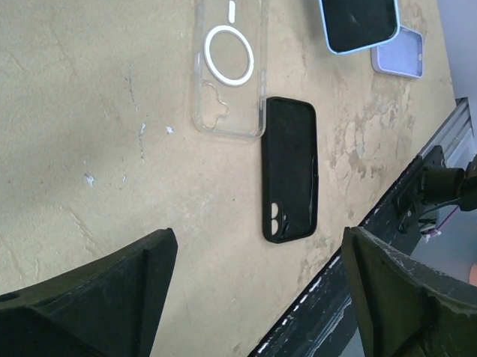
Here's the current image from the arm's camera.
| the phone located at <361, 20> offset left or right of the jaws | Right: 96 millimetres |
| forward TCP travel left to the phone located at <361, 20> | 265 millimetres |
